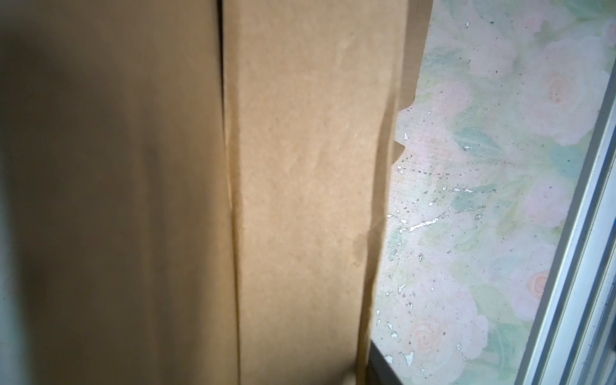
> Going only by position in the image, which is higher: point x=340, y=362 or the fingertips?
The fingertips.
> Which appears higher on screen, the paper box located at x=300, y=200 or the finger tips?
The paper box located at x=300, y=200.
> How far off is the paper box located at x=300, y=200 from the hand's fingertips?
About 63mm.
